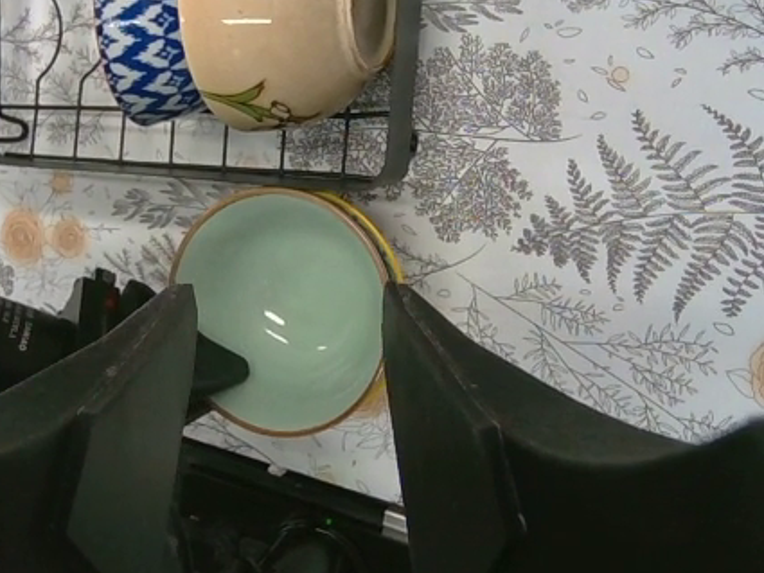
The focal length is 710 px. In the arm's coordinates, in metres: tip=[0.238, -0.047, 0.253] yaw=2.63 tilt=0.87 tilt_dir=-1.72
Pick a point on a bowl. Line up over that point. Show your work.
Bowl: at (286, 273)
Going straight down, the gripper lands at: (473, 214)
Error right in the image ≈ -0.090 m
Error up in the image ≈ -0.031 m
Image right, in the arm's axes = (cos(yaw), sin(yaw)) = (cos(2.63), sin(2.63)) = (-0.872, 0.490)
Image up, in the arm's axes = (-sin(yaw), cos(yaw)) = (-0.490, -0.872)
Move = error right · image right + error up · image up = -0.090 · (-0.872, 0.490) + (-0.031) · (-0.490, -0.872) = (0.094, -0.017) m
Target = tip + move = (0.238, -0.047) + (0.094, -0.017) = (0.332, -0.064) m
Length of the move = √(0.094² + (-0.017)²) = 0.096 m
Lined up already (within 0.02 m)? 0.096 ≥ 0.02, so no
